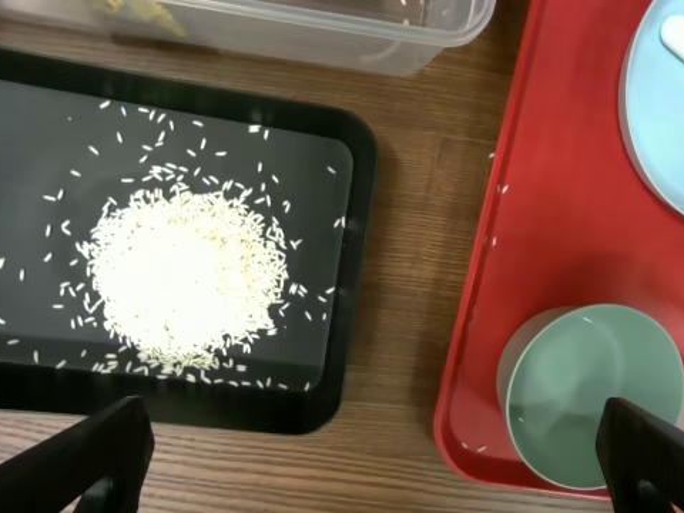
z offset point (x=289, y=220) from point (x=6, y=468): 225 mm
